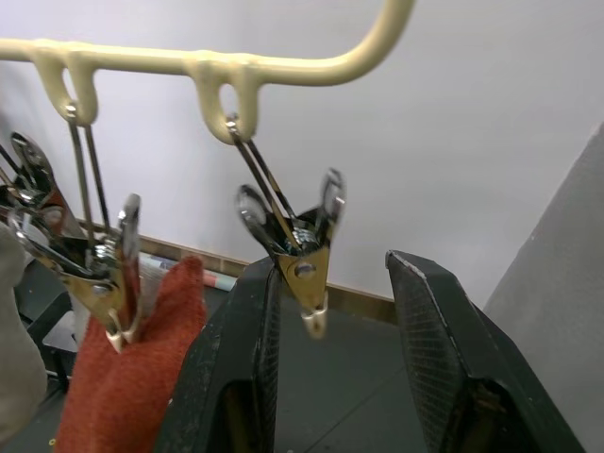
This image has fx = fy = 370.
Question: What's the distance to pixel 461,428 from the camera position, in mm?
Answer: roughly 65 millimetres

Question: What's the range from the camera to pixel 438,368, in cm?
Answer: roughly 7.1 centimetres

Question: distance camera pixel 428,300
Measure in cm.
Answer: roughly 7.6 centimetres

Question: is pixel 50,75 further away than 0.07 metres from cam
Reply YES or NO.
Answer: YES

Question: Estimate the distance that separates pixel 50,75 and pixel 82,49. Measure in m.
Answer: roughly 0.019 metres

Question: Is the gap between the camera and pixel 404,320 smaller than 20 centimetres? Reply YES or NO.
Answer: YES

